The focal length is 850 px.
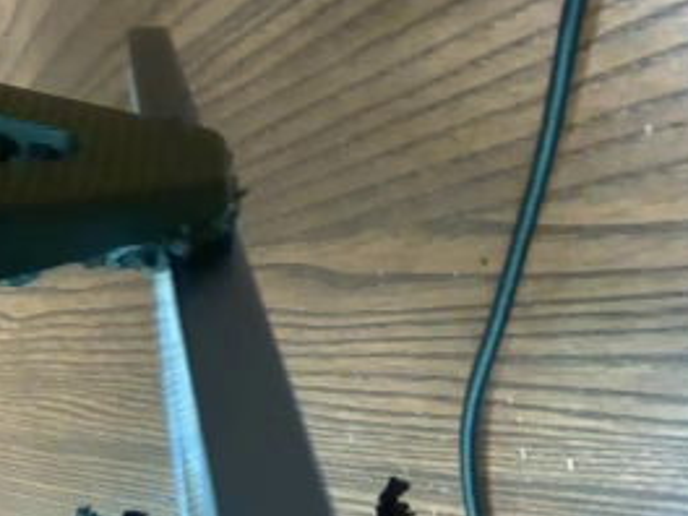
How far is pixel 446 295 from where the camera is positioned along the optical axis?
0.23 meters

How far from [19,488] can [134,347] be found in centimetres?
15.7

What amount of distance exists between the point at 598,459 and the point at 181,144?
0.17 metres

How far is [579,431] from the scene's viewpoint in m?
0.22

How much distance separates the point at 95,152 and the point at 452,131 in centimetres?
14.7

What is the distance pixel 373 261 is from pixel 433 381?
0.04 m

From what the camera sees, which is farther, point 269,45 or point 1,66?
point 1,66

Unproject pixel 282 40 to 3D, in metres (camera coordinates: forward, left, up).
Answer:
(0.241, 0.018, 0.062)

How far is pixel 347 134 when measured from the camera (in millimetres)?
237

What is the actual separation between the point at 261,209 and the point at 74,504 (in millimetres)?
211

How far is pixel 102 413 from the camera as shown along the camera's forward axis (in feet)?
1.17

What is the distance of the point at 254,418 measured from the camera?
7.9 cm

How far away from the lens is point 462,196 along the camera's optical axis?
22.1cm

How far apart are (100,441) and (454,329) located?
0.20 metres

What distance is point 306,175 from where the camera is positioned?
9.85 inches

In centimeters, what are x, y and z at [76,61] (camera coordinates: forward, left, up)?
(30.0, 9.8, 7.2)

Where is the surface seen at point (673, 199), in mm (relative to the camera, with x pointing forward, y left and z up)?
(190, -70, 13)

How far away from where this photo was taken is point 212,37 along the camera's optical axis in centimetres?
25.7

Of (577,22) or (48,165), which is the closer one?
(48,165)

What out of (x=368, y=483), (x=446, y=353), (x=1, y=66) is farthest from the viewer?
(x=1, y=66)

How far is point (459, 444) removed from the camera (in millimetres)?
243

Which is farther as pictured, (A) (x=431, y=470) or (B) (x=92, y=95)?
(B) (x=92, y=95)

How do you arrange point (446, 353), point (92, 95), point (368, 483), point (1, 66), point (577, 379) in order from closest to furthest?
point (577, 379) < point (446, 353) < point (368, 483) < point (92, 95) < point (1, 66)
